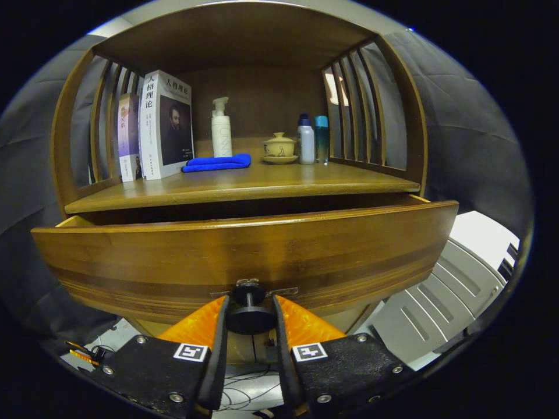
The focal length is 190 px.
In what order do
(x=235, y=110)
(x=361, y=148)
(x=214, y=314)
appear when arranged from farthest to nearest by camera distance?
1. (x=235, y=110)
2. (x=361, y=148)
3. (x=214, y=314)

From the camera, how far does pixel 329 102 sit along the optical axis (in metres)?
0.477

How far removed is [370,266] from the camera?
15.7cm

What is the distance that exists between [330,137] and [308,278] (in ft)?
1.607

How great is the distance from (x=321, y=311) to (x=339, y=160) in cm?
44.0

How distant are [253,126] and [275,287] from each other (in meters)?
0.564

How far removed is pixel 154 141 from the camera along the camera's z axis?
0.938 feet

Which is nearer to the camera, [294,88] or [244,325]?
[244,325]

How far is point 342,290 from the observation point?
0.526 feet

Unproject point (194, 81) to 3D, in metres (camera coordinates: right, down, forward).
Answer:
(-0.251, -0.491, 0.441)

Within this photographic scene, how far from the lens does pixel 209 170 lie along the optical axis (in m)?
0.382

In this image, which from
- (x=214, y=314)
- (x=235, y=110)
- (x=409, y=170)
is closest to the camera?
(x=214, y=314)

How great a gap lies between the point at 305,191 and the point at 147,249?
0.164 m

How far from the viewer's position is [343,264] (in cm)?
14.8

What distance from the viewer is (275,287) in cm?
14.2

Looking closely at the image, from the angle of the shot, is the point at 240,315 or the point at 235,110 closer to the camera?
the point at 240,315

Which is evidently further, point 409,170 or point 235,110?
point 235,110

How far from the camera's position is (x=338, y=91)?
41.4cm

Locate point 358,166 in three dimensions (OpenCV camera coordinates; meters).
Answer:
(0.186, -0.114, 0.408)

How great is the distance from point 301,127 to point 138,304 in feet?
1.674

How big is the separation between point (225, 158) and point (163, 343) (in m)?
0.436

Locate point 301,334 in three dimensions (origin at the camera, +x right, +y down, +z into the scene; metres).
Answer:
(0.015, 0.073, 0.078)

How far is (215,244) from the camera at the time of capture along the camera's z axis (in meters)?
0.119
